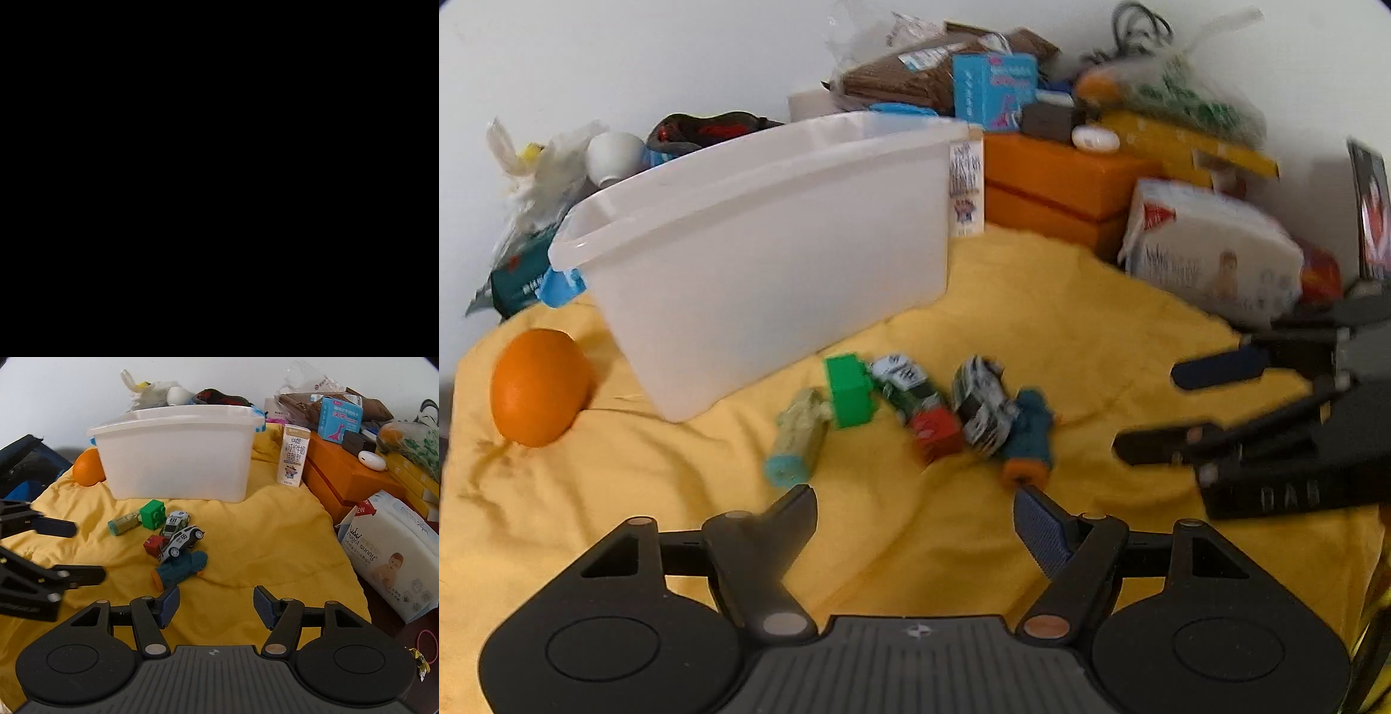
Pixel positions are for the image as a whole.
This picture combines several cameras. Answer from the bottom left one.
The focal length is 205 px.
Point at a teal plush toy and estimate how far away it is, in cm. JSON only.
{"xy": [181, 567], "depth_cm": 20.1}
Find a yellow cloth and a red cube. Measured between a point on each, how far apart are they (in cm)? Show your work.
Yellow cloth: at (274, 535), depth ≈ 25.1 cm
Red cube: at (154, 545), depth ≈ 22.1 cm
Difference across the image ≈ 14.3 cm
Depth difference = 25.1 - 22.1 = 3.0 cm
Straight-line distance = √(difference across the image² + depth difference²) = √(14.3² + 3.0²) = 14.6 cm
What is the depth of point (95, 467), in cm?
35.1
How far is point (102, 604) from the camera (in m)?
0.08
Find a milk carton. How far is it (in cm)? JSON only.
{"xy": [294, 456], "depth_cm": 33.9}
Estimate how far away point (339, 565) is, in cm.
20.7
